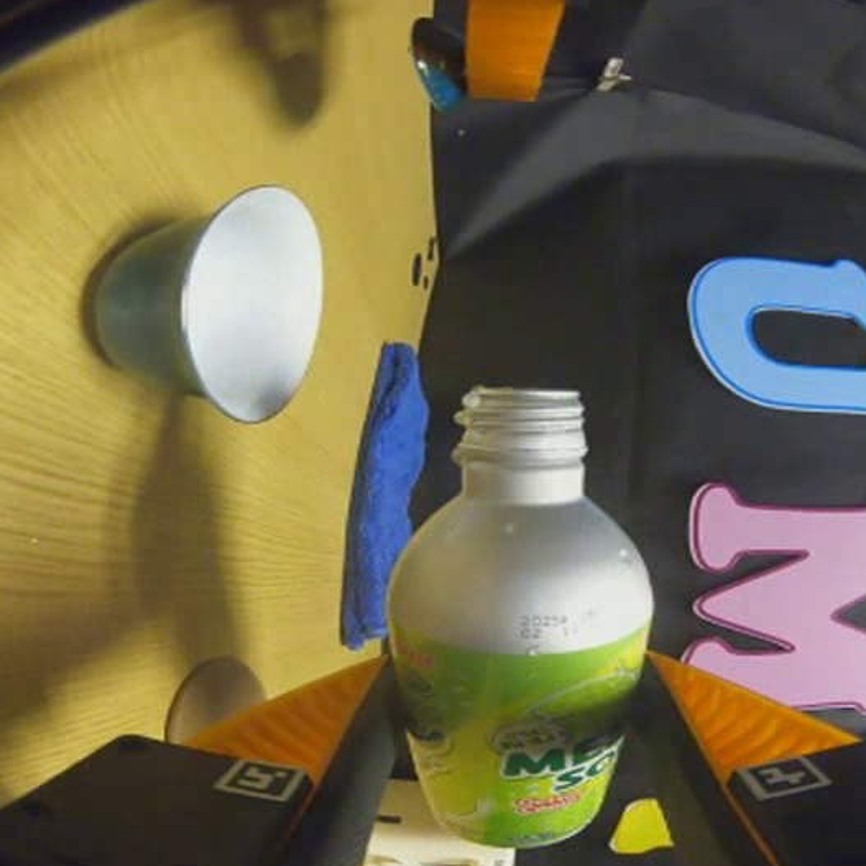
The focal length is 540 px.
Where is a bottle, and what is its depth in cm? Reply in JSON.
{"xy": [523, 582], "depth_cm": 10.6}
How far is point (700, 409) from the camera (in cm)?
62.2
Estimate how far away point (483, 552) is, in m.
0.11
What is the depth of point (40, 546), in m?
0.09
